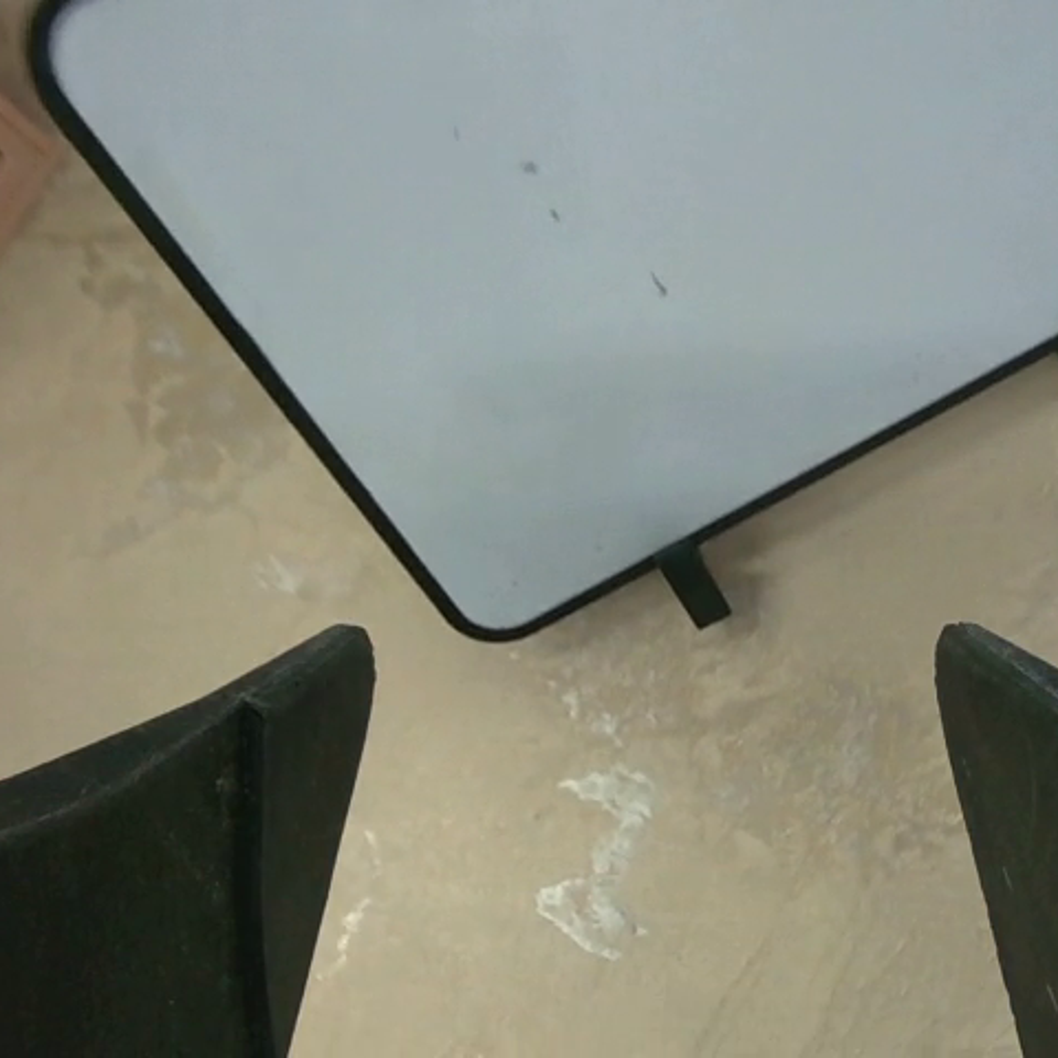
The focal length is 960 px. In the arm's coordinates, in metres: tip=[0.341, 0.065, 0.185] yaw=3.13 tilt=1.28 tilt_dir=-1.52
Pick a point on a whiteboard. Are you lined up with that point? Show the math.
Whiteboard: pixel (602, 247)
Going straight down, the gripper lands at: (774, 788)
Offset right in the picture ≈ -0.029 m
Offset up in the picture ≈ 0.131 m
Picture right, in the arm's axes = (cos(yaw), sin(yaw)) = (cos(3.13), sin(3.13)) = (-1.000, 0.012)
Picture up, in the arm's axes = (-sin(yaw), cos(yaw)) = (-0.012, -1.000)
Move = offset right · picture right + offset up · picture up = -0.029 · (-1.000, 0.012) + 0.131 · (-0.012, -1.000) = (0.027, -0.131) m
New position = tip + move = (0.341, 0.065) + (0.027, -0.131) = (0.368, -0.066) m
Distance to move = √(0.027² + (-0.131)²) = 0.134 m
Lined up (within 0.02 m)? 0.134 ≥ 0.02, so no
